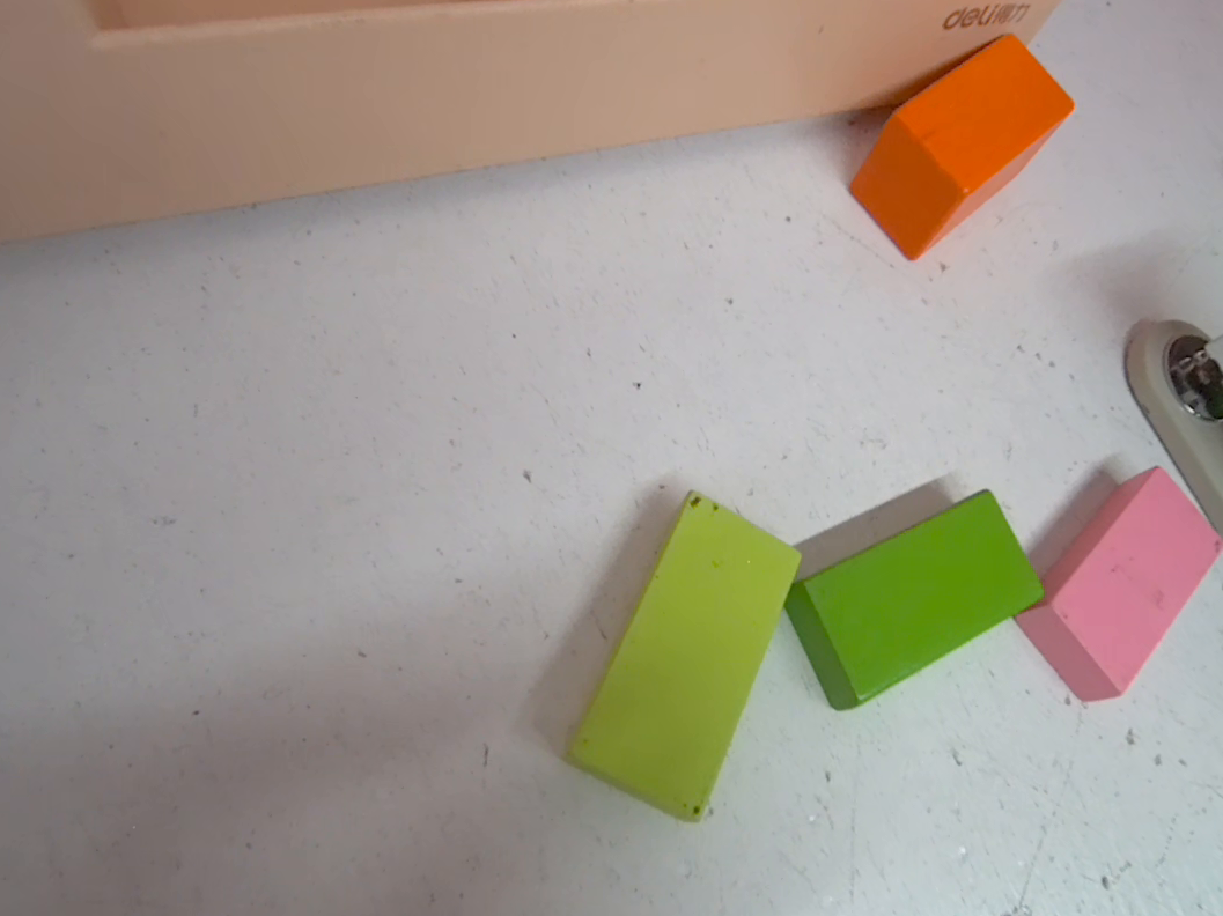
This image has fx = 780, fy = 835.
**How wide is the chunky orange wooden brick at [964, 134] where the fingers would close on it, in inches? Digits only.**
1.3

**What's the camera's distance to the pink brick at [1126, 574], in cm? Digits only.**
19.9

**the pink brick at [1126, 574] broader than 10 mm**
yes

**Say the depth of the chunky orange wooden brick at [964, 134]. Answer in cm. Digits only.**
20.9

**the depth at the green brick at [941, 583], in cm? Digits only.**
18.3

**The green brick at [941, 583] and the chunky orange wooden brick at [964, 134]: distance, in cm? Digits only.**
11.5

